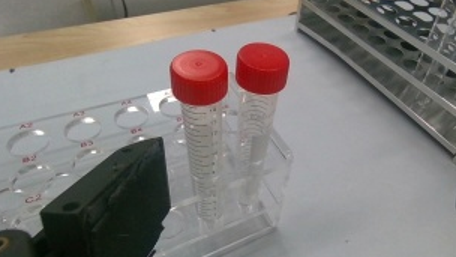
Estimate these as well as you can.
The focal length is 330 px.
How far away does the red cap at pixel (x=198, y=66) sit from the point where this was shot in centimeters? Answer in JSON.
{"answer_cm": 12}
How wide is the red cap at pixel (x=198, y=66), for grasping purposes in centimeters? Answer in JSON.
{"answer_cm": 2}
I'd like the distance from the camera to the metal rack at pixel (x=368, y=11). Report lengths in centimeters. Answer in JSON.
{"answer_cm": 30}
